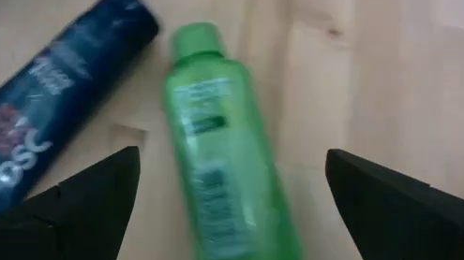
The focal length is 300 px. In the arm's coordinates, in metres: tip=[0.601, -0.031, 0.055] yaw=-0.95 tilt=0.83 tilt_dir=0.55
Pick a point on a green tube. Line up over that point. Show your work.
Green tube: at (222, 151)
Going straight down, the gripper lands at: (234, 160)
Offset right in the image ~ -0.004 m
Offset up in the image ~ 0.001 m
Image right, in the arm's axes = (cos(yaw), sin(yaw)) = (cos(-0.95), sin(-0.95)) = (0.582, -0.813)
Image up, in the arm's axes = (-sin(yaw), cos(yaw)) = (0.813, 0.582)
Move = offset right * image right + offset up * image up = -0.004 * (0.582, -0.813) + 0.001 * (0.813, 0.582) = (-0.002, 0.004) m
Goal = tip + move = (0.601, -0.031) + (-0.002, 0.004) = (0.599, -0.027) m
Length of the move = sqrt((-0.002)**2 + 0.004**2) = 0.004 m
Lined up to begin with (within 0.02 m)? 0.004 < 0.02, so yes
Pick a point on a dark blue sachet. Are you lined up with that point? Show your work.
Dark blue sachet: at (44, 133)
Going straight down, the gripper lands at: (234, 160)
Offset right in the image ~ -0.073 m
Offset up in the image ~ 0.012 m
Image right, in the arm's axes = (cos(yaw), sin(yaw)) = (cos(-0.95), sin(-0.95)) = (0.582, -0.813)
Image up, in the arm's axes = (-sin(yaw), cos(yaw)) = (0.813, 0.582)
Move = offset right * image right + offset up * image up = -0.073 * (0.582, -0.813) + 0.012 * (0.813, 0.582) = (-0.033, 0.066) m
Goal = tip + move = (0.601, -0.031) + (-0.033, 0.066) = (0.568, 0.035) m
Length of the move = sqrt((-0.033)**2 + 0.066**2) = 0.074 m
Lined up (within 0.02 m)? 0.074 >= 0.02, so no
